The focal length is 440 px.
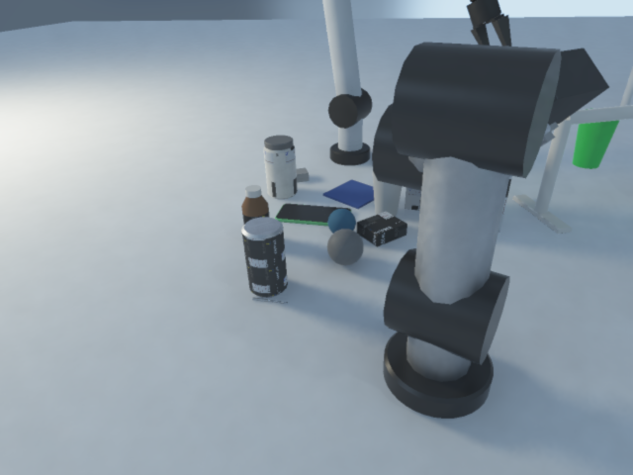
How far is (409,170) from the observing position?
52.0 centimetres

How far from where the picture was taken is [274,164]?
3.294 ft

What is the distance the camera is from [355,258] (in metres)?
0.782

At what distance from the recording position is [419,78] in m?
0.369

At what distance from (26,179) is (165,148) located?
1.269ft

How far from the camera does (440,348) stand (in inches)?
20.03

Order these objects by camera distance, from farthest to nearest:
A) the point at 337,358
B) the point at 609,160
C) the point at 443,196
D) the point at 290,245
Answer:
the point at 609,160, the point at 290,245, the point at 337,358, the point at 443,196

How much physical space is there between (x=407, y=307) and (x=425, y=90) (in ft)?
0.780

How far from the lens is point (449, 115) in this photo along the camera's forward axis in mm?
359

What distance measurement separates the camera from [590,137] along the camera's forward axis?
89.4cm

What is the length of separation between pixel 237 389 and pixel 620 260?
70.7 centimetres

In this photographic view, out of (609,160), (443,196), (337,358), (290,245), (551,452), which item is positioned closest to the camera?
(443,196)

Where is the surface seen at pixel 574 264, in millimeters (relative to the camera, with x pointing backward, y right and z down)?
(-791, 463, 49)

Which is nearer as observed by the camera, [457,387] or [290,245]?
[457,387]

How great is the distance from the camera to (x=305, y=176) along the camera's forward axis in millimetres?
1132

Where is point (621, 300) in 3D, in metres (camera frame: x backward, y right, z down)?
(-0.705, 0.488, 0.101)

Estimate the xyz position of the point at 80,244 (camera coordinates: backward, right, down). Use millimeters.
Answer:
(-903, -484, 15)

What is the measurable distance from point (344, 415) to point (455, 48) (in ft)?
1.378

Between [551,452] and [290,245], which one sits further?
[290,245]

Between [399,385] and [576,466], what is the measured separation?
201 mm

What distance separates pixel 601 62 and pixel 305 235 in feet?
7.525

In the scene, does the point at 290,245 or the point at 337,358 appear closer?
the point at 337,358

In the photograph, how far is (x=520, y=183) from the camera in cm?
108.9
